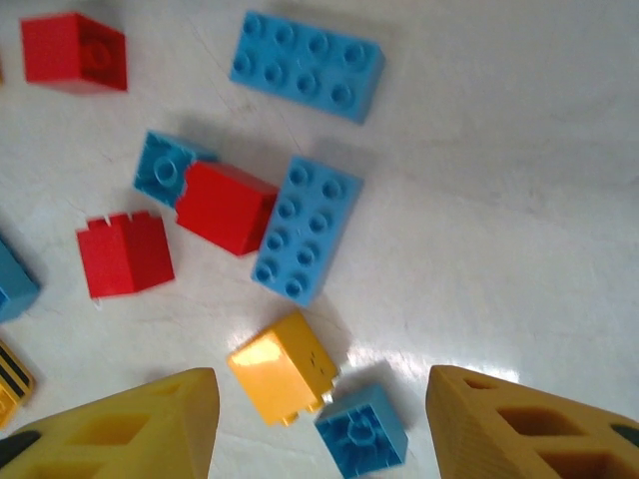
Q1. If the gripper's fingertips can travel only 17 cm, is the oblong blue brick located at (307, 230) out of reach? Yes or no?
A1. No.

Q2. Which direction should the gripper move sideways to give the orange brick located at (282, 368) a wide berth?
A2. Right.

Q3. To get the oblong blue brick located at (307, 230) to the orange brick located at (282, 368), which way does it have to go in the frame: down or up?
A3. Down.

